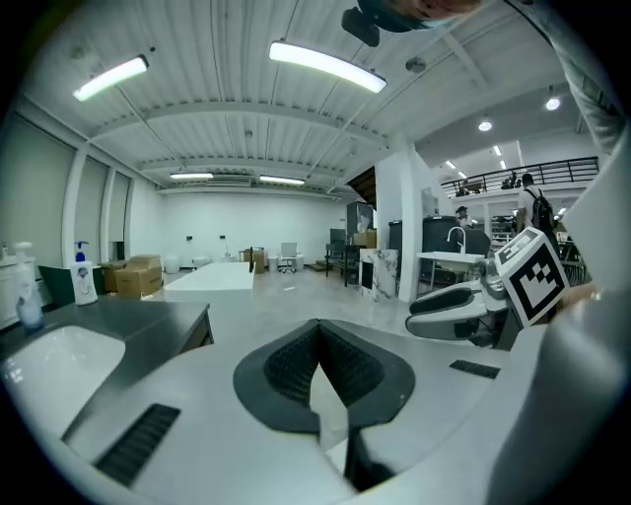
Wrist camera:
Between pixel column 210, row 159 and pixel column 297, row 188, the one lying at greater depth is pixel column 297, row 188.
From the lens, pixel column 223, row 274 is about 4.9 ft away.
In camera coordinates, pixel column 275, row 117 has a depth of 5.7 ft.
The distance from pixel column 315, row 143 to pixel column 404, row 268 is 9.5 ft.
